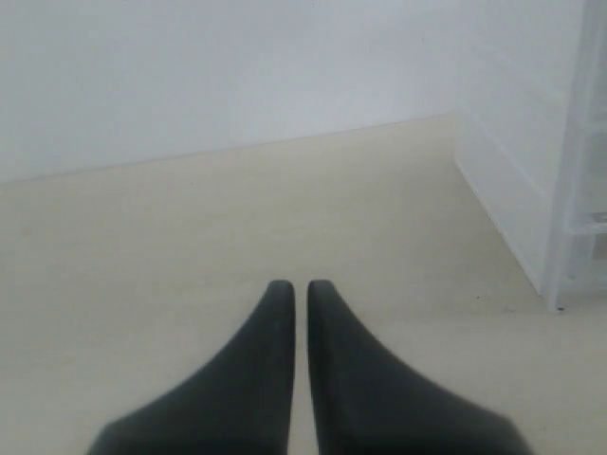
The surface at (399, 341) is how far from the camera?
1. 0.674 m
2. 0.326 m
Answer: 2.
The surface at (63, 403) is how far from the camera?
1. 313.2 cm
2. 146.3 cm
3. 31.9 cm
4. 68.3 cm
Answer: 3.
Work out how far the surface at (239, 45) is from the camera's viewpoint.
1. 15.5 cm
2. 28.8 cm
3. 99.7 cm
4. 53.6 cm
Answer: 4.
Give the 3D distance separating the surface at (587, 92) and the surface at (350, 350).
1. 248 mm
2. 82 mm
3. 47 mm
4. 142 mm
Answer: 1.
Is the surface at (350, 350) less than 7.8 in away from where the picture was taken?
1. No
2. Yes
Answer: 2.
